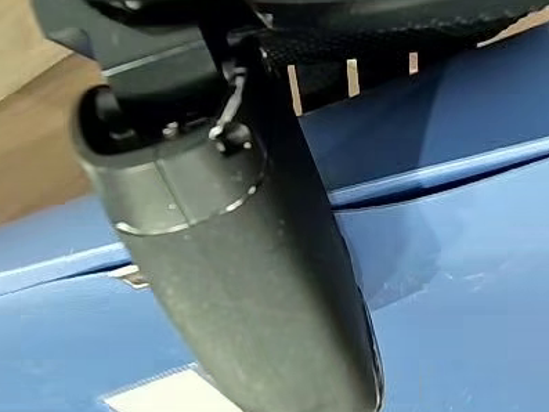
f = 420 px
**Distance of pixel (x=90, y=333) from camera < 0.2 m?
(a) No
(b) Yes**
b

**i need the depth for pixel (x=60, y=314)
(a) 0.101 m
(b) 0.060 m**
a

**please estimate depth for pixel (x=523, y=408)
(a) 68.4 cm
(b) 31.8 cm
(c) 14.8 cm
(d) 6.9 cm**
c

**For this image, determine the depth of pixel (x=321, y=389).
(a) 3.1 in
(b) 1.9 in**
a

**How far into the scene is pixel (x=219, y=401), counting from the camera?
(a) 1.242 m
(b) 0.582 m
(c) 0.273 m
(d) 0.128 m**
d

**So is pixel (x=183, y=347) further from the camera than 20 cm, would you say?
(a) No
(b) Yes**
a

